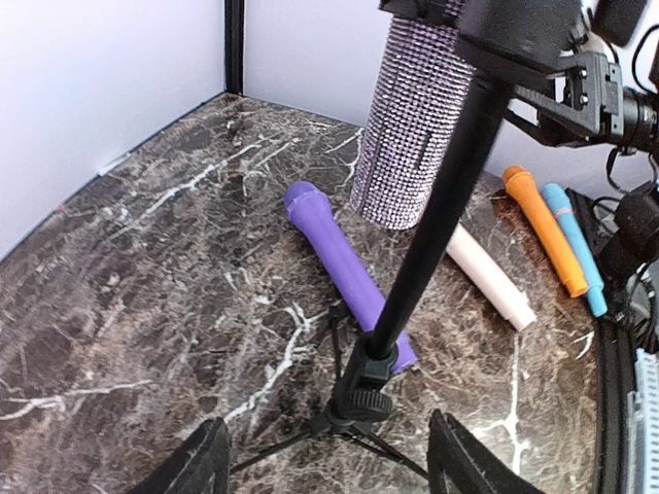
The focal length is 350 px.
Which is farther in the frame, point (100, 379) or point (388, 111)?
point (100, 379)

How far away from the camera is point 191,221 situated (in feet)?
1.31

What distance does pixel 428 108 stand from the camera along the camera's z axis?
0.12 metres

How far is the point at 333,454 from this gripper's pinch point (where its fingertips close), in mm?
186

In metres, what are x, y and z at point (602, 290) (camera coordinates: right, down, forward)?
(0.382, 0.058, 0.370)

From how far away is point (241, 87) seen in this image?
718 millimetres

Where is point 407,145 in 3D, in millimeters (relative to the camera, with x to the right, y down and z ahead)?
(35, -41, 136)

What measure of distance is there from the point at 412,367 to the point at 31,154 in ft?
1.70

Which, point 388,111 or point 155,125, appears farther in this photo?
point 155,125

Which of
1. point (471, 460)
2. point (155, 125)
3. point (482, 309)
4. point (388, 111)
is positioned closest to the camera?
point (471, 460)

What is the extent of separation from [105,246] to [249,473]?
0.29m

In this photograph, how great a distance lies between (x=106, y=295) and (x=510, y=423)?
0.41m

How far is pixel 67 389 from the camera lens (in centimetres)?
24.3

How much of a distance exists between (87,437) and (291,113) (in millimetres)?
577

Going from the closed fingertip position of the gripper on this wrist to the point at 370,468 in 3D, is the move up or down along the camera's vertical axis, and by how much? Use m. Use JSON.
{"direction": "down", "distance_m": 0.119}

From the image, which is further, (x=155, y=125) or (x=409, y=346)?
(x=155, y=125)

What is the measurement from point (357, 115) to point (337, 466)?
61.5 cm

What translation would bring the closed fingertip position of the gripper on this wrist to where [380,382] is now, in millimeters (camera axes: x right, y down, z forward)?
(22, 1, 45)

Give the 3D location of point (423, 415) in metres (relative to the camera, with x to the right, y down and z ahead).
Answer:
(0.088, 0.143, 0.271)

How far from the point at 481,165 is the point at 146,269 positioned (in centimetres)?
35.3

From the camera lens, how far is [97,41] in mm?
364

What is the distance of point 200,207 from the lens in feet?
1.37

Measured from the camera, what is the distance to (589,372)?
11.89 inches

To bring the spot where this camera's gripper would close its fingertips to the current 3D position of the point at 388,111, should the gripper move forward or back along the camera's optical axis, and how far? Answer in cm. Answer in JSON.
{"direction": "forward", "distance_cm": 4.2}

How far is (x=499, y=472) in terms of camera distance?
0.06 meters

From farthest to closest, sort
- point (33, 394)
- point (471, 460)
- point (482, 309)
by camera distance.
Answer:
point (482, 309) > point (33, 394) > point (471, 460)

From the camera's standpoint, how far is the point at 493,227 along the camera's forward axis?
0.45 meters
